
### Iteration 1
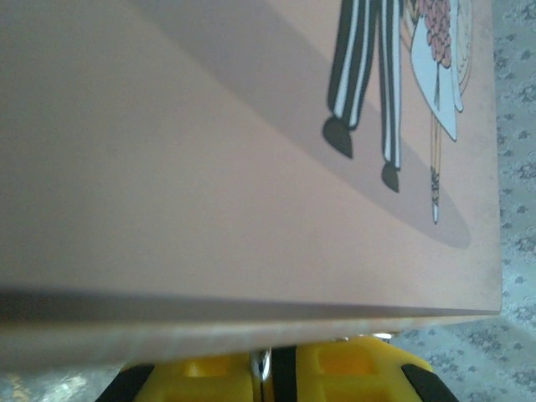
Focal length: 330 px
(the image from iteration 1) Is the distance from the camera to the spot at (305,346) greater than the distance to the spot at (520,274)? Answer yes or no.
no


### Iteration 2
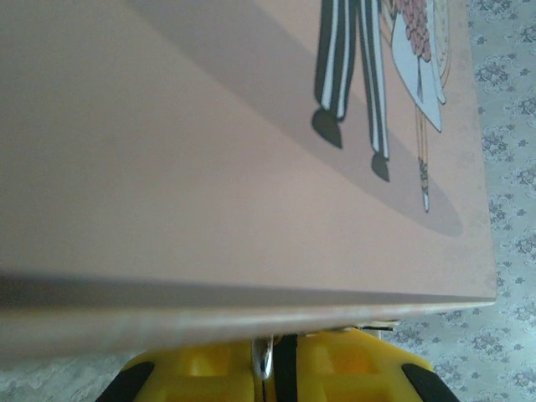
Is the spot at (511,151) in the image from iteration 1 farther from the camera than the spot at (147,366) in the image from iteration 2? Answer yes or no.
yes

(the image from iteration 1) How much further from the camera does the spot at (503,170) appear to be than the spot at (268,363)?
448 mm

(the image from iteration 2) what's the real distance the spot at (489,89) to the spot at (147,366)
639 mm

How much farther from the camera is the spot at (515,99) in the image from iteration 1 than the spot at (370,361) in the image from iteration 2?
427 mm

